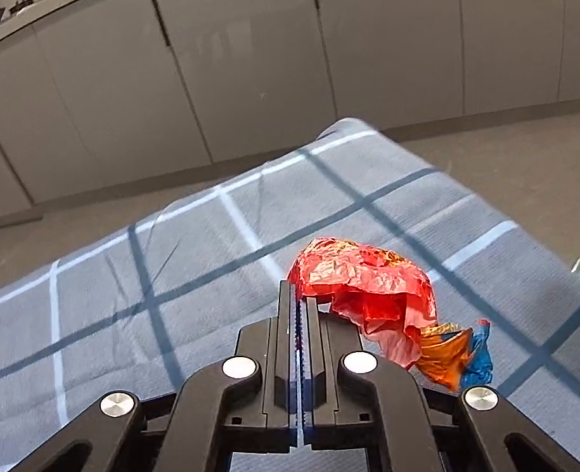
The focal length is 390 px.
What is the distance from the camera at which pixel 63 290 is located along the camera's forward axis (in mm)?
348

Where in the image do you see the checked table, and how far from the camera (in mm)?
(42, 346), 301 mm

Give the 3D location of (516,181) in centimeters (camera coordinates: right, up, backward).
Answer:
(67.3, 14.4, -101.4)

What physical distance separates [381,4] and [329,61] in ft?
0.739

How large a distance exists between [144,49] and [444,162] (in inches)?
38.24

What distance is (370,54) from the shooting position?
1.020 meters

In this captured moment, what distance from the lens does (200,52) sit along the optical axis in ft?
3.284

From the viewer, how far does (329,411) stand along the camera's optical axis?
7.3 centimetres

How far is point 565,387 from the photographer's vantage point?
191mm

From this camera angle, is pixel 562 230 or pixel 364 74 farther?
pixel 364 74

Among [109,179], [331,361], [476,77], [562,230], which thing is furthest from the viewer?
[109,179]

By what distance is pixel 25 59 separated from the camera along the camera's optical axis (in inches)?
37.57

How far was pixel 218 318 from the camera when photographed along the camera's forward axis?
29.6 cm

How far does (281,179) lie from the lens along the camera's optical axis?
0.408m

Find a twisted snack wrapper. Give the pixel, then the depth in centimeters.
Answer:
(368, 292), 10.9 centimeters

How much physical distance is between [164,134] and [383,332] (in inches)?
47.70

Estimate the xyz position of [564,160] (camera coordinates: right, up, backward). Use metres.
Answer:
(0.886, 0.215, -1.020)

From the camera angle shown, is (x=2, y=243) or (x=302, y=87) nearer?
(x=302, y=87)

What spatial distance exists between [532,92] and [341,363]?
140.1 centimetres
